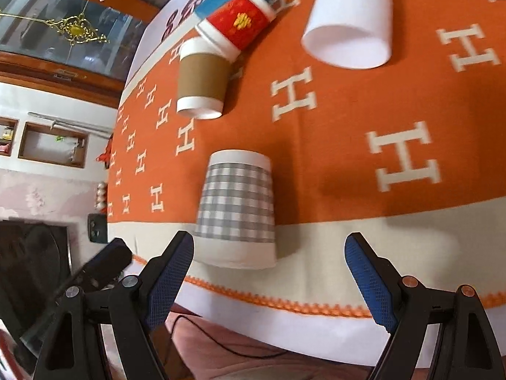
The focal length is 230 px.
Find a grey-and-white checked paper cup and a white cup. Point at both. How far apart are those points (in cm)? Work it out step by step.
Grey-and-white checked paper cup: pixel (235, 226), depth ~ 15.2 cm
White cup: pixel (349, 30), depth ~ 12.1 cm
Offset in the image plane ~ 15.4 cm
Depth offset = 15.2 - 12.1 = 3.1 cm
Straight-line distance = sqrt(offset in the image plane**2 + depth offset**2) = sqrt(15.4**2 + 3.1**2) = 15.7 cm
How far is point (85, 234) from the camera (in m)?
1.314
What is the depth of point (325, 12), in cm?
12.5
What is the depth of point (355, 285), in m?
0.147
